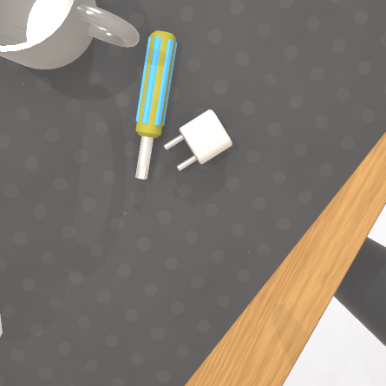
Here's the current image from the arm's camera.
[request] The mug at pixel (24, 13) is to the right of the end effector, true? Return JSON.
[reply] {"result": false}
[request] What advance is still needed to bring the fingertips level with the mug at pixel (24, 13)? (in cm) Return JSON.
[reply] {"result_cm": 28.6}
[request] Check whether the end effector's approach axis comes within 4 cm of the screwdriver at pixel (154, 95). Return JSON.
[reply] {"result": true}
